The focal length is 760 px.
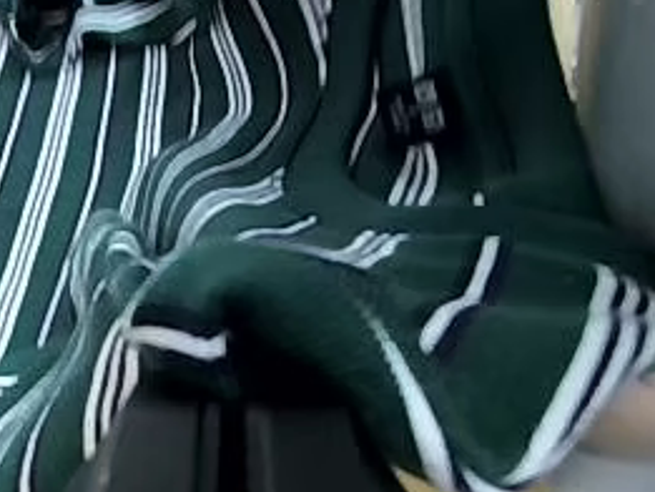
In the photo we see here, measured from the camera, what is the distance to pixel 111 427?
0.070 metres

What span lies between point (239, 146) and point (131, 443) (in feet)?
0.600

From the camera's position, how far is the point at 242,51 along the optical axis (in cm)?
26.8

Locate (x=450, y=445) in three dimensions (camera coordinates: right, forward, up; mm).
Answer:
(12, 77, -20)

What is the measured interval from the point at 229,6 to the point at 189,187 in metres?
0.080

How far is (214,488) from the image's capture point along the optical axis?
6.6 cm

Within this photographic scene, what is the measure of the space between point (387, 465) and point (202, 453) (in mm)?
17

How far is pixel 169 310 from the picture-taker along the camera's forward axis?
0.079m

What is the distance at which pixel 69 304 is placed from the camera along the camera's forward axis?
8.53 inches

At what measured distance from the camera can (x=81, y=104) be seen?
0.877ft

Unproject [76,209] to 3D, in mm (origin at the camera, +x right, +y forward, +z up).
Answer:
(-82, 240, 12)

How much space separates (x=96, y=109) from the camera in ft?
0.873

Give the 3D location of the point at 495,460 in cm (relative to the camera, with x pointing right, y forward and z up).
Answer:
(1.8, 8.5, -2.4)

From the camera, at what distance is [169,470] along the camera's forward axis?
6.6 cm

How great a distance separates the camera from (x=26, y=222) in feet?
0.775

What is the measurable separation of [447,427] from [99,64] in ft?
0.785
